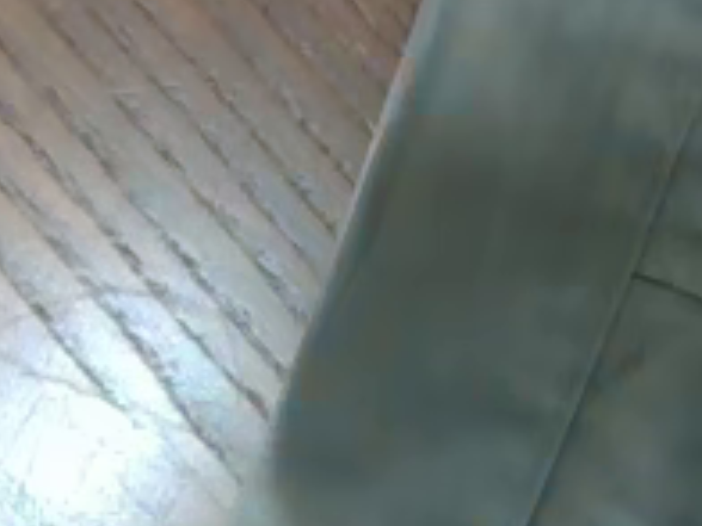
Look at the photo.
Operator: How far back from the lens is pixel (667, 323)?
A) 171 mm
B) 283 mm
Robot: A
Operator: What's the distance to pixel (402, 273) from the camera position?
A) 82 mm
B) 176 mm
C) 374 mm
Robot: B
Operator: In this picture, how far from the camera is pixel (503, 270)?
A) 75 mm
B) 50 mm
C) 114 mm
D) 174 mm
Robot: D
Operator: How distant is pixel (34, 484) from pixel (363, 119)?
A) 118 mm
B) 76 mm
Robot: B
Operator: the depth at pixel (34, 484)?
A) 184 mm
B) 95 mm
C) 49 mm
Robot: A
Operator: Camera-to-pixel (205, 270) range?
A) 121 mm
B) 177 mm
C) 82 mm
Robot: B
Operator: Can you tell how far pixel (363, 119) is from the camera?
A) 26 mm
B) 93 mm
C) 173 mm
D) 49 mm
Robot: C
